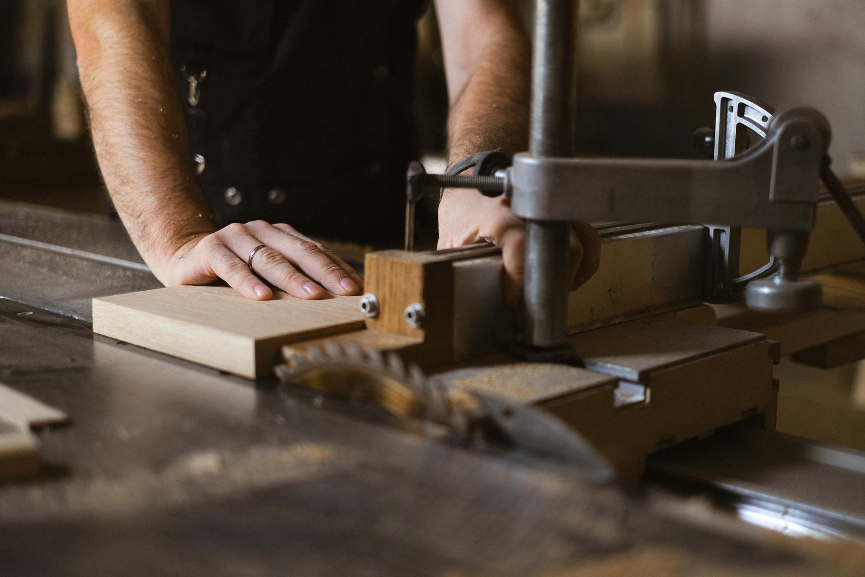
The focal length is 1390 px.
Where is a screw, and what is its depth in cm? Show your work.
Position in the image: (448, 182)
Edge pixels: (407, 180), (503, 185)
Span in the image = √((503 − 407)² + (185 − 180)²) = 96 px
True span ≈ 7.2 cm
Distance = focal length × true span / span in the image = 1390 × 7.2 / 96 = 104.2 cm
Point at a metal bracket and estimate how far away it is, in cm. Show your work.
Position in the image: (732, 235)
Edge pixels: (726, 301), (740, 93)
Span in the image = √((740 − 726)² + (301 − 93)²) = 208 px
True span ≈ 17.2 cm
Distance = focal length × true span / span in the image = 1390 × 17.2 / 208 = 114.9 cm
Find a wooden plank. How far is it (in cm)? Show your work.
Position in the image: (220, 322)
Edge pixels: (93, 320), (361, 328)
Span in the image = √((361 − 93)² + (328 − 320)²) = 268 px
True span ≈ 20.7 cm
Distance = focal length × true span / span in the image = 1390 × 20.7 / 268 = 107.4 cm
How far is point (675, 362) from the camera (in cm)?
103.1
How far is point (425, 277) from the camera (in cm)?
100.9
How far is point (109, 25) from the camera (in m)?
1.480
